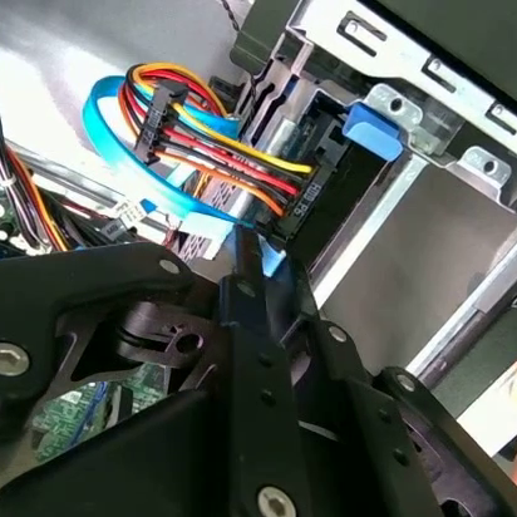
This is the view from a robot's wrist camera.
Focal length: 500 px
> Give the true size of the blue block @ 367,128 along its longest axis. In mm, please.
18 mm, roughly.
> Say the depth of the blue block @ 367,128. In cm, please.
About 13.5 cm from the camera.
